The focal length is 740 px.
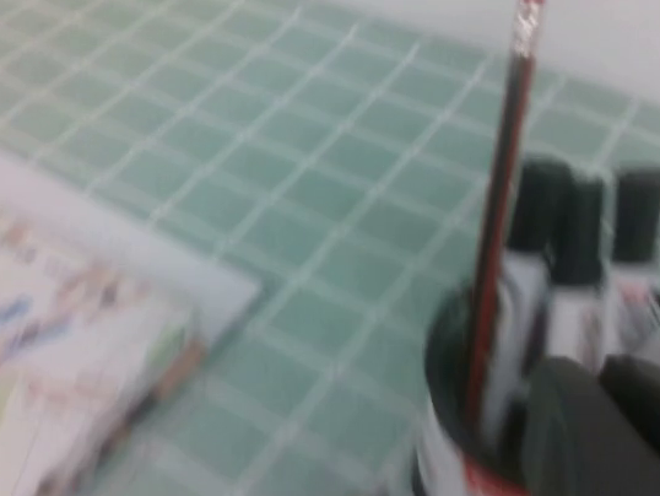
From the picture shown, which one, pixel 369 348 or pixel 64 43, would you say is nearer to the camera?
pixel 369 348

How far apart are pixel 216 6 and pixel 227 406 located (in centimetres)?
38.7

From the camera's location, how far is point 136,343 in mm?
363

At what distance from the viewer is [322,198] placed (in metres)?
0.458

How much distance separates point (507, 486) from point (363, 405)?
11.5 centimetres

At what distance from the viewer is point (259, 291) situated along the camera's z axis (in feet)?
1.336

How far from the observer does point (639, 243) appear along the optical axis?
249mm

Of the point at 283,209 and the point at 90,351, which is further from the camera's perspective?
the point at 283,209

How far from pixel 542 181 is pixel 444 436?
0.094 meters

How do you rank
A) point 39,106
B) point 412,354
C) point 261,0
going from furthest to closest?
point 261,0
point 39,106
point 412,354

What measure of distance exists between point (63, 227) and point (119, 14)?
10.33 inches

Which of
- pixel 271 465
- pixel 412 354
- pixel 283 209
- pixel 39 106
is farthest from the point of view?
pixel 39 106

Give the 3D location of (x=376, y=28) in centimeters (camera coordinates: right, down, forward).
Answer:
(3.5, -17.0, 58.8)

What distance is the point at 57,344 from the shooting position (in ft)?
1.194

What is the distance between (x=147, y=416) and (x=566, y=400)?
0.949 ft

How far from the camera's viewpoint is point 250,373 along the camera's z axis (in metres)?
0.371

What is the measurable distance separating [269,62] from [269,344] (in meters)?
0.263

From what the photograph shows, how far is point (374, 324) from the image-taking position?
1.277 ft

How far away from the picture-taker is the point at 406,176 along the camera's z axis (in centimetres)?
46.9

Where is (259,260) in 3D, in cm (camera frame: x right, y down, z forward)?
(-4.0, 0.7, 42.3)

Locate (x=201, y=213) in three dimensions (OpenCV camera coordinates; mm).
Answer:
(-79, -22, 452)

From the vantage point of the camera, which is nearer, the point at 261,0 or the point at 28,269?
the point at 28,269

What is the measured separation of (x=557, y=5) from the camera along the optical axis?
1.685ft
